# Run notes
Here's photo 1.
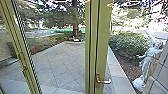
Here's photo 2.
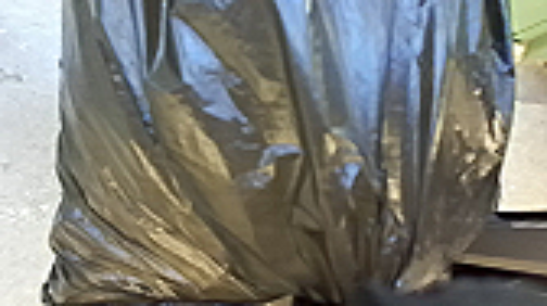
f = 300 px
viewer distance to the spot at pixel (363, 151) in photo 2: 12.2 centimeters
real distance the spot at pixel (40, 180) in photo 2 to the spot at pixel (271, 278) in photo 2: 51.2 centimeters
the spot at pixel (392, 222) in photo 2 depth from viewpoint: 12.8 centimeters
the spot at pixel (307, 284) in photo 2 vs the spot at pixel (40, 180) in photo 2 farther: The spot at pixel (40, 180) in photo 2
